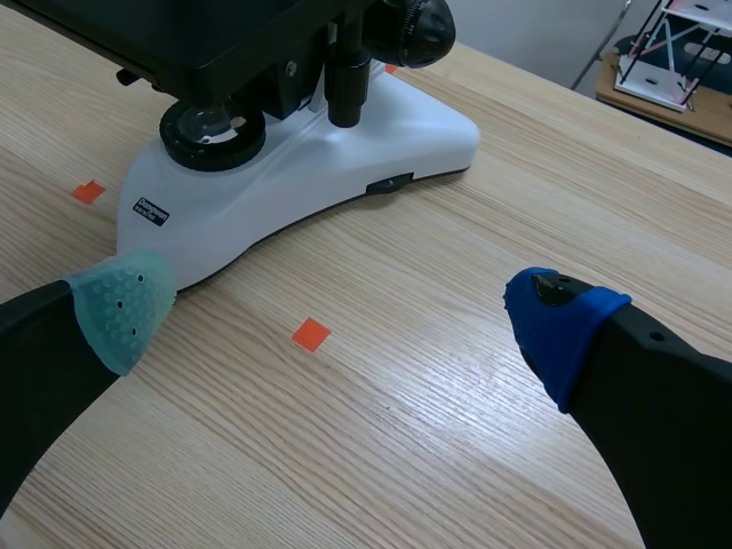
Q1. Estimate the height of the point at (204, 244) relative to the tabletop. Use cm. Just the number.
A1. 4.6

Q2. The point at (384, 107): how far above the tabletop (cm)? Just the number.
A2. 6.0

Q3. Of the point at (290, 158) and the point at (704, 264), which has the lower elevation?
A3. point at (704, 264)

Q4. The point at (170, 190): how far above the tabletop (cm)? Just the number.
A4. 6.5

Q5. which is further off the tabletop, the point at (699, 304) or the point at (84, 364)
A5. point at (84, 364)

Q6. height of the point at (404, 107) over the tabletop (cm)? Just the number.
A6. 5.8

